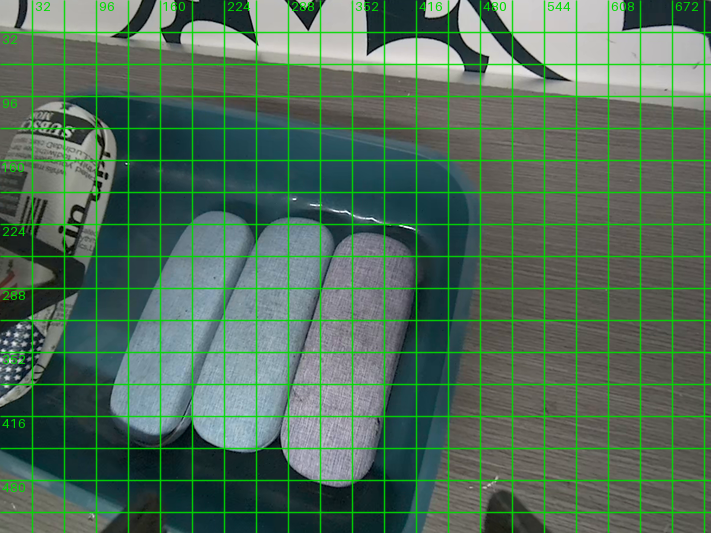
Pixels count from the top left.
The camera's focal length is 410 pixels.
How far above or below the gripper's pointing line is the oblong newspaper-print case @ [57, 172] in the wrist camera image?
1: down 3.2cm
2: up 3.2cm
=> 2: up 3.2cm
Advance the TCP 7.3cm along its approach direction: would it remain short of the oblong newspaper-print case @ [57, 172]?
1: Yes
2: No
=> 1: Yes
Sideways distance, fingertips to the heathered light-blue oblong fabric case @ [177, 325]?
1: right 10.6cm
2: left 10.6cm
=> 2: left 10.6cm
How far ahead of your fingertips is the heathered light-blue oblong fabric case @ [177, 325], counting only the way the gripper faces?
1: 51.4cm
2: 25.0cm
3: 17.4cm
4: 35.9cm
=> 3: 17.4cm
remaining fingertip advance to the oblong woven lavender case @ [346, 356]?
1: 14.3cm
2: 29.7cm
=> 1: 14.3cm
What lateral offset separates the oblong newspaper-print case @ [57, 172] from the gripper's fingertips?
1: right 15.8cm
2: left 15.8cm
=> 2: left 15.8cm
